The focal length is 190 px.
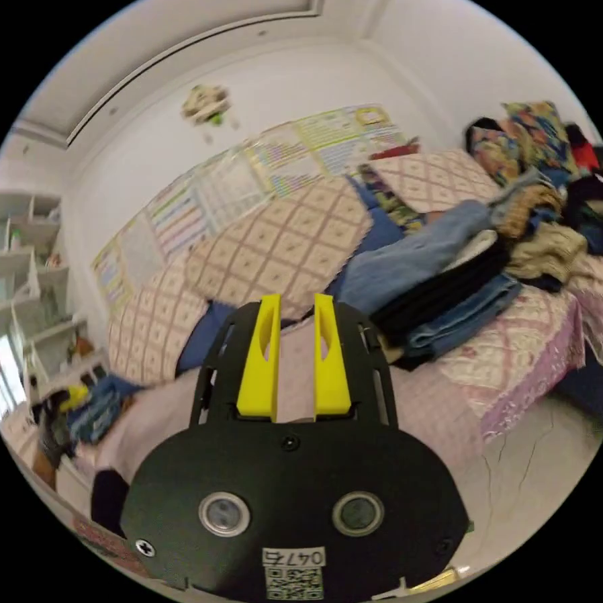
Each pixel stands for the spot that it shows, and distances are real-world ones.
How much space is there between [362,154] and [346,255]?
3.528 feet

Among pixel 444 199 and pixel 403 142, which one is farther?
pixel 403 142

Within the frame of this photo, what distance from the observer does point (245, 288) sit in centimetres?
87.5

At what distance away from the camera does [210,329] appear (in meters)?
0.934

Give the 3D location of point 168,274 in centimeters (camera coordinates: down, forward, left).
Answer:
(-15.5, 96.4, 80.0)

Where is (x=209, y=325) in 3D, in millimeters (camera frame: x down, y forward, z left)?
(130, 940, 493)

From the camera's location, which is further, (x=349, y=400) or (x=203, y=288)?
(x=203, y=288)

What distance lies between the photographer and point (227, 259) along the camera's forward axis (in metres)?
0.914

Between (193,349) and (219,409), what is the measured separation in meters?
1.016

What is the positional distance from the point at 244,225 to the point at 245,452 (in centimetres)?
102.9

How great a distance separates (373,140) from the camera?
1170mm

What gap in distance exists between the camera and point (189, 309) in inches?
36.48

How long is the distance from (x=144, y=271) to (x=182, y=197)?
0.703 metres

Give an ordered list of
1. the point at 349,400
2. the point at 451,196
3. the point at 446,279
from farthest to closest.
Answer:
the point at 451,196 → the point at 446,279 → the point at 349,400

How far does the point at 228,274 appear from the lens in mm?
906

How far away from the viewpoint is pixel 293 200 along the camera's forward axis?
3.016 ft

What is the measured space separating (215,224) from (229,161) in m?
0.525

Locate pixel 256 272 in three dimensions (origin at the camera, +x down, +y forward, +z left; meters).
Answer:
(-0.135, 0.875, 0.213)

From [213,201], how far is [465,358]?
63.65 inches

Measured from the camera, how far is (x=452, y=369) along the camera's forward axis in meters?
0.278

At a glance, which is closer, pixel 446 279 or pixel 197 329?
pixel 446 279

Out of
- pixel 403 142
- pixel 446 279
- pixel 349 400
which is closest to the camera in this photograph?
pixel 349 400

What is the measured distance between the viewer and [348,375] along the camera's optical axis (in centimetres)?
7.1
